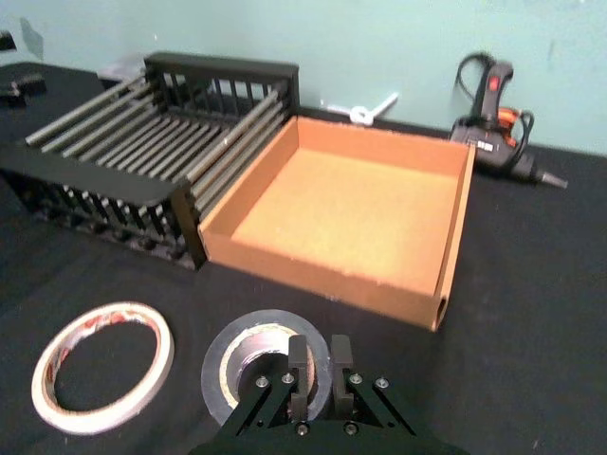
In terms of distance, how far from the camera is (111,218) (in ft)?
1.173

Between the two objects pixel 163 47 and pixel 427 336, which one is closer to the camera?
pixel 427 336

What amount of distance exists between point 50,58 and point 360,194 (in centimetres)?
74.3

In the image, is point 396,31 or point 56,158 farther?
point 396,31

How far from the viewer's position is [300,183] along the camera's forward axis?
40.8cm

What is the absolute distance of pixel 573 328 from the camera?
26.5 cm

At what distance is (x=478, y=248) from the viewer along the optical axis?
0.325 meters

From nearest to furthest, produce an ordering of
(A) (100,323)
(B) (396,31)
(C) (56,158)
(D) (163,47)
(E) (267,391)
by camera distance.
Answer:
(E) (267,391) < (A) (100,323) < (C) (56,158) < (B) (396,31) < (D) (163,47)

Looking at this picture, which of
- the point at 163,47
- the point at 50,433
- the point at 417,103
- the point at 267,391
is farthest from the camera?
the point at 163,47

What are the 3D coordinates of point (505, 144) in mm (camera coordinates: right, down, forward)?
(205, -91, 380)

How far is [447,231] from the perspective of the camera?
0.343 metres

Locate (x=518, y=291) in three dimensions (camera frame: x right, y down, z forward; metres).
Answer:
(0.167, 0.046, 0.291)

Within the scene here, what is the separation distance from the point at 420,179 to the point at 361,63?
0.177m

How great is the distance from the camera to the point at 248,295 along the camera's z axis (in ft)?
1.003

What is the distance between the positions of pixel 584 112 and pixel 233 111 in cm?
40.9

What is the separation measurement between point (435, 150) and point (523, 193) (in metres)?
0.097

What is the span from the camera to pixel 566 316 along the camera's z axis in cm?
27.2

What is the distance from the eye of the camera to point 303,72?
51.2 cm

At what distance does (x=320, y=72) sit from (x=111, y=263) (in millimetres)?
353

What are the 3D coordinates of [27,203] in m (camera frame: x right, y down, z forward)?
(-0.293, -0.031, 0.388)

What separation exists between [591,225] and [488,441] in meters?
0.234

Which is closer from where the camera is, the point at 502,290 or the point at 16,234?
the point at 502,290

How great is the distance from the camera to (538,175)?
0.374 metres
